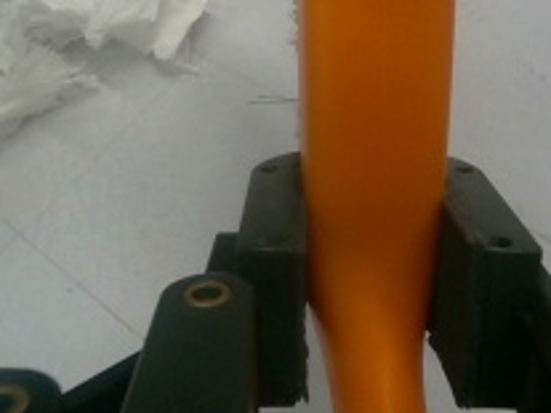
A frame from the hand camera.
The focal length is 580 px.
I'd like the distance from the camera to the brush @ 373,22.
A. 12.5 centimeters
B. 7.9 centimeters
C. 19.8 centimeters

B.

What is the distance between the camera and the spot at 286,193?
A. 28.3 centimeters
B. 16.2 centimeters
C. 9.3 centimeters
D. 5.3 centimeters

C.

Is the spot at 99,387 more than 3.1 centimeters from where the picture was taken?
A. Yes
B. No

A.

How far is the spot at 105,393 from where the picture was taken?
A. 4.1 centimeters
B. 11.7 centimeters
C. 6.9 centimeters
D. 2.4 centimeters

C.

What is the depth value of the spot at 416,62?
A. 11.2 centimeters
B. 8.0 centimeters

B.

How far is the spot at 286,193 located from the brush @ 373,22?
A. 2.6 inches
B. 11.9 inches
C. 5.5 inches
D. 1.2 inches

D.

